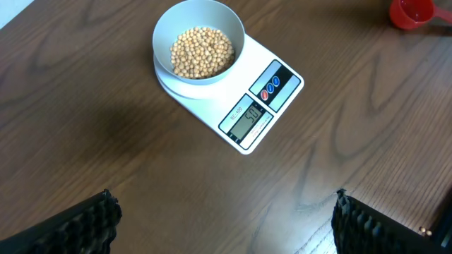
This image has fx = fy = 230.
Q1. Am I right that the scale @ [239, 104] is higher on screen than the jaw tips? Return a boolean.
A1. true

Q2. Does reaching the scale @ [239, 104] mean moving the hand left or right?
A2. right

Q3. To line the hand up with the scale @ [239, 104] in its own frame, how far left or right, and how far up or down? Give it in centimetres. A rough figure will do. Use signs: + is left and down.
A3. -2, 5

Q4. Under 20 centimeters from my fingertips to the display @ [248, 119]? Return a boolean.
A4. false

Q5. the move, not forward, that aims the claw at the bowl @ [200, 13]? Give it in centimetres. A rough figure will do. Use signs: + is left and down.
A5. 4, -7

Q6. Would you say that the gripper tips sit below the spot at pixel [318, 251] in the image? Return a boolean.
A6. false

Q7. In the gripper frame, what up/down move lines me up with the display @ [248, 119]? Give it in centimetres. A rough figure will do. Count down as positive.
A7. 7

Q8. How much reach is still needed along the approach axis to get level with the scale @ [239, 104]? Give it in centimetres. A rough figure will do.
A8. 25

